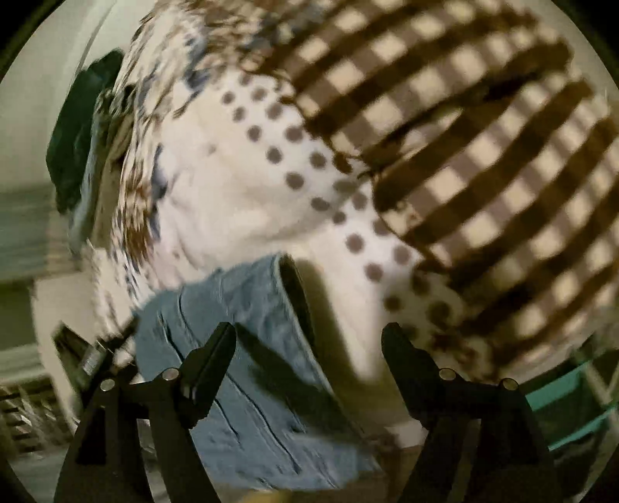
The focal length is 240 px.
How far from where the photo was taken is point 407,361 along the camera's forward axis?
0.079m

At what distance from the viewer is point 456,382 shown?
0.061 m

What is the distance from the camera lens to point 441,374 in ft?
0.220

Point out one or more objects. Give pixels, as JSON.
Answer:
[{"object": "pale pant leg", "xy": [247, 348]}]

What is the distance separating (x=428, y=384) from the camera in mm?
64
